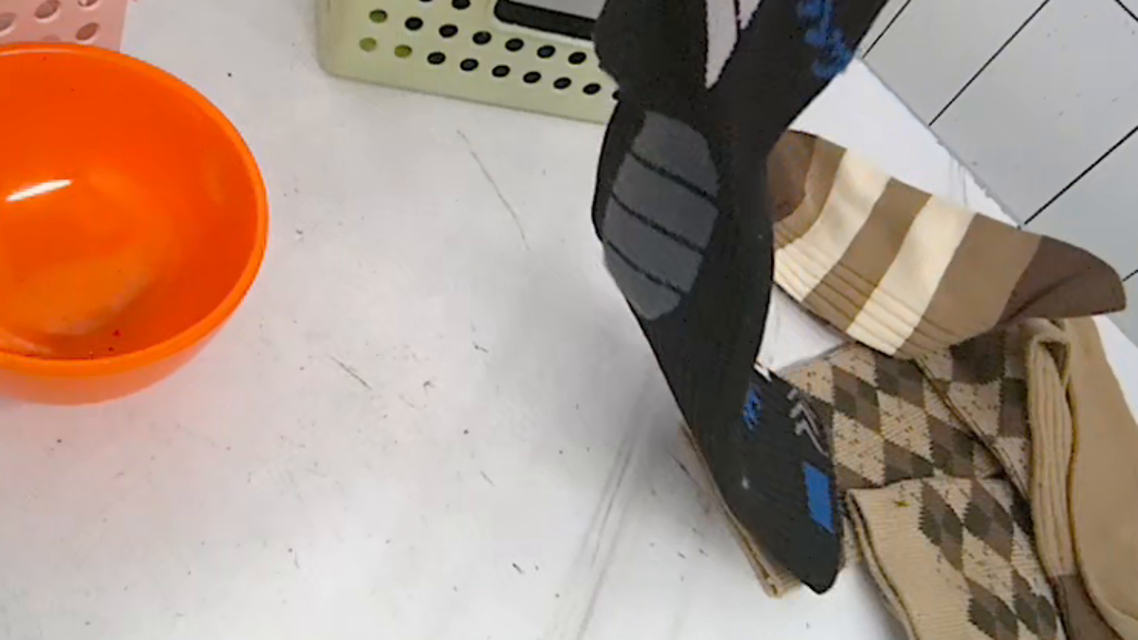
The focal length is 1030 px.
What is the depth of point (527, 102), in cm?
46.5
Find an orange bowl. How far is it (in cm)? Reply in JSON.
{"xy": [60, 200], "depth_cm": 33.5}
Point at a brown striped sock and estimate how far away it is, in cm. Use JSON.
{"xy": [909, 270], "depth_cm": 46.5}
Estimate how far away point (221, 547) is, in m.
0.315
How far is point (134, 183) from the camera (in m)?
0.341
